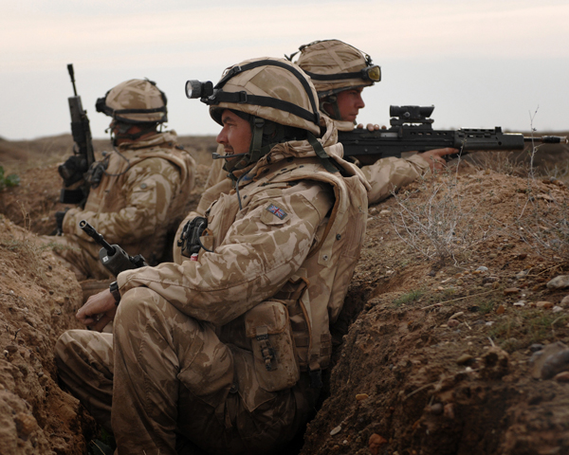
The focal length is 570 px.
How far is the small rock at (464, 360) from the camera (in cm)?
214.3
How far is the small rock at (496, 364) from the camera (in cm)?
202.7
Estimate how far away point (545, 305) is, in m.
2.379
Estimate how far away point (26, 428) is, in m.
2.520
